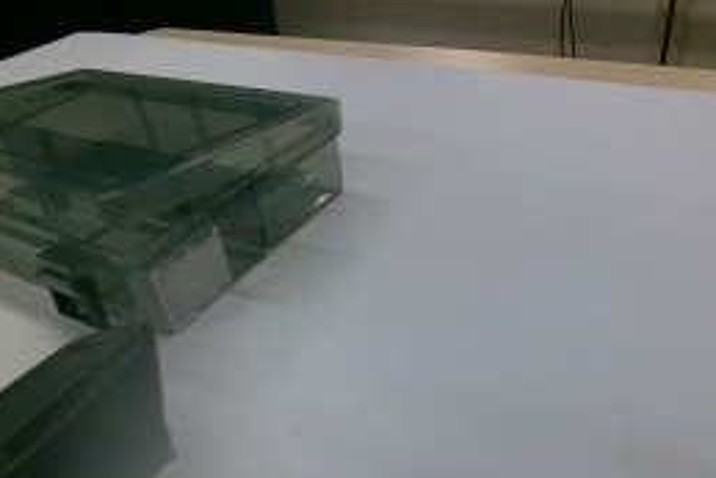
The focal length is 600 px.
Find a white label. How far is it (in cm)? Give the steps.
Position in the image: (192, 277)
Endpoints: (162, 301), (222, 253)
Size in pixels = sqrt((222 - 162)^2 + (301 - 253)^2) = 77 px
True size: about 3.2 cm
Distance = focal length * true size / size in pixels = 600 * 3.2 / 77 = 24.9 cm
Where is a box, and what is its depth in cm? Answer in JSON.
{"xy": [53, 200], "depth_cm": 21.1}
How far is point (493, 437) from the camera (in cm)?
18.2
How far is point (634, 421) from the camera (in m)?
0.18
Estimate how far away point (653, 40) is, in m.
1.36
